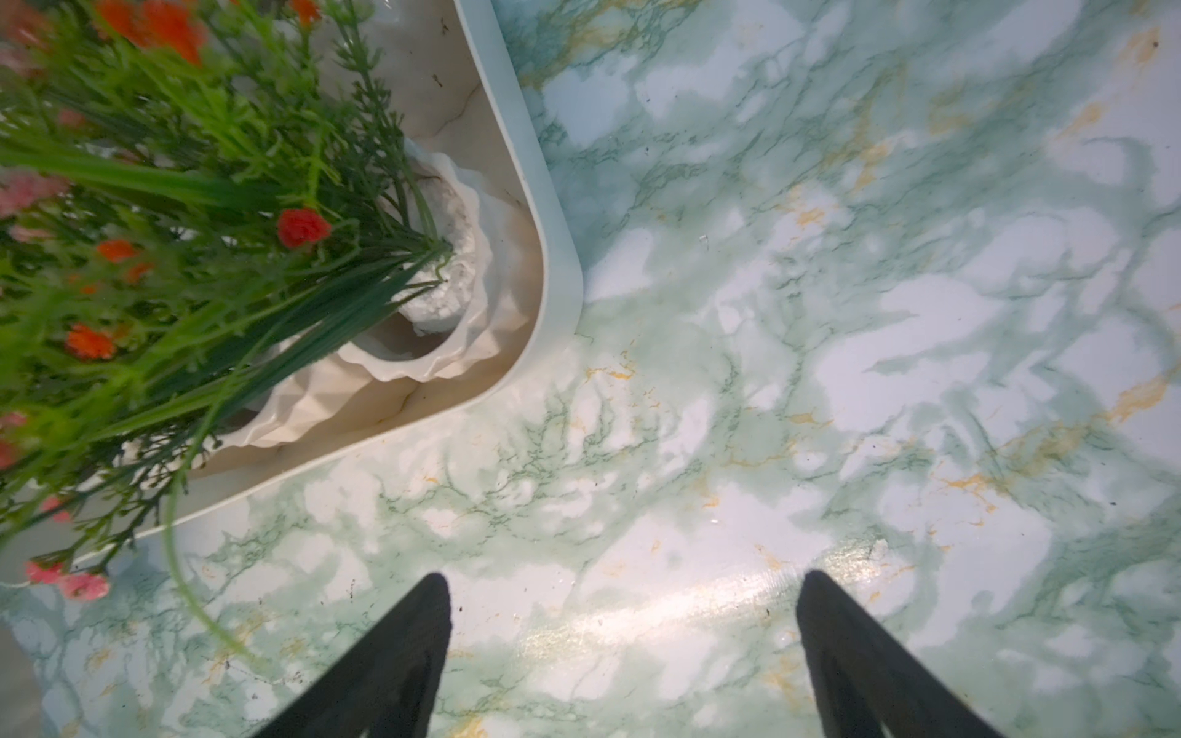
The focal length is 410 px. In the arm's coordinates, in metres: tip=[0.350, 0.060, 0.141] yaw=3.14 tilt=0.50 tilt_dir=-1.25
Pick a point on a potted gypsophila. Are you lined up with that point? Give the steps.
Potted gypsophila: at (219, 234)
Spot straight below the gripper: (657, 464)
Error right in the image ≈ -0.093 m
Error up in the image ≈ 0.079 m
Image right, in the arm's axes = (cos(yaw), sin(yaw)) = (cos(3.14), sin(3.14)) = (-1.000, 0.002)
Image up, in the arm's axes = (-sin(yaw), cos(yaw)) = (-0.002, -1.000)
Move = error right × image right + error up × image up = -0.093 × (-1.000, 0.002) + 0.079 × (-0.002, -1.000) = (0.093, -0.079) m
Goal = tip + move = (0.350, 0.060) + (0.093, -0.079) = (0.443, -0.019) m
Distance to move = √(0.093² + (-0.079)²) = 0.122 m
Lined up (within 0.02 m)? 0.122 ≥ 0.02, so no
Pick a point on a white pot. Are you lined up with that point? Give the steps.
White pot: at (494, 229)
Spot straight below the gripper: (657, 464)
Error right in the image ≈ -0.055 m
Error up in the image ≈ 0.098 m
Image right, in the arm's axes = (cos(yaw), sin(yaw)) = (cos(3.14), sin(3.14)) = (-1.000, 0.002)
Image up, in the arm's axes = (-sin(yaw), cos(yaw)) = (-0.002, -1.000)
Move = error right × image right + error up × image up = -0.055 × (-1.000, 0.002) + 0.098 × (-0.002, -1.000) = (0.055, -0.098) m
Goal = tip + move = (0.350, 0.060) + (0.055, -0.098) = (0.405, -0.038) m
Distance to move = √(0.055² + (-0.098)²) = 0.112 m
Lined up (within 0.02 m)? 0.112 ≥ 0.02, so no
